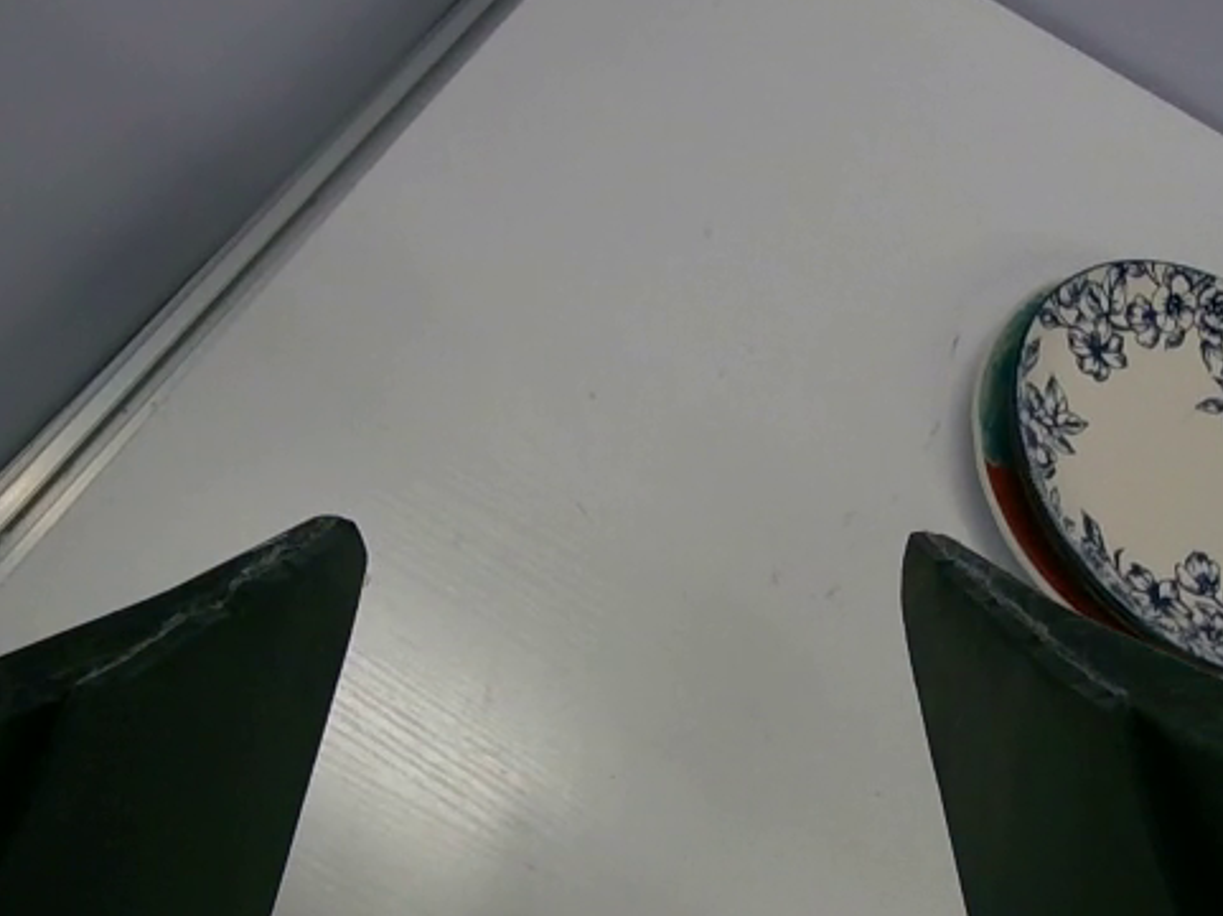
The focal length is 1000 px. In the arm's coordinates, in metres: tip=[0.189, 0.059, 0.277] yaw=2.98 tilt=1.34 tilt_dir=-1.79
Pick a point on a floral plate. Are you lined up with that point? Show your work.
Floral plate: pixel (1206, 464)
Spot straight below the gripper: (479, 772)
Error right in the picture ≈ 0.335 m
Error up in the picture ≈ 0.152 m
Picture right, in the arm's axes = (cos(yaw), sin(yaw)) = (cos(2.98), sin(2.98)) = (-0.987, 0.161)
Picture up, in the arm's axes = (-sin(yaw), cos(yaw)) = (-0.161, -0.987)
Move = error right × picture right + error up × picture up = 0.335 × (-0.987, 0.161) + 0.152 × (-0.161, -0.987) = (-0.355, -0.096) m
New position = tip + move = (0.189, 0.059) + (-0.355, -0.096) = (-0.166, -0.037) m
Distance to move = √((-0.355)² + (-0.096)²) = 0.368 m
Lined up (within 0.02 m)? 0.368 ≥ 0.02, so no
